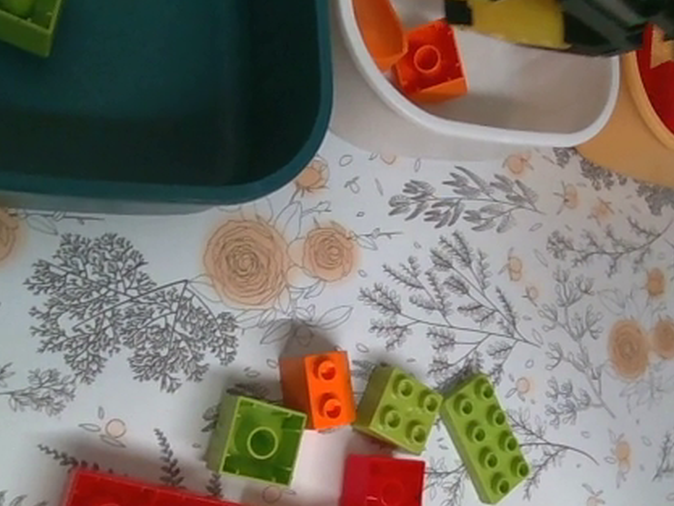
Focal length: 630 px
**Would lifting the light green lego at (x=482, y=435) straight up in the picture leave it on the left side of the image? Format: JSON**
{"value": "no"}

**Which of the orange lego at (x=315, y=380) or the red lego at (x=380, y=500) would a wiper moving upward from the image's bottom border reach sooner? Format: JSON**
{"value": "the red lego"}

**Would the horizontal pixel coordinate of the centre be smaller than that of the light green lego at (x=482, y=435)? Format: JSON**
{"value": "yes"}

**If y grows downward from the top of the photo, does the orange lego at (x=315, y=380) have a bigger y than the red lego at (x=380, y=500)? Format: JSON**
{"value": "no"}

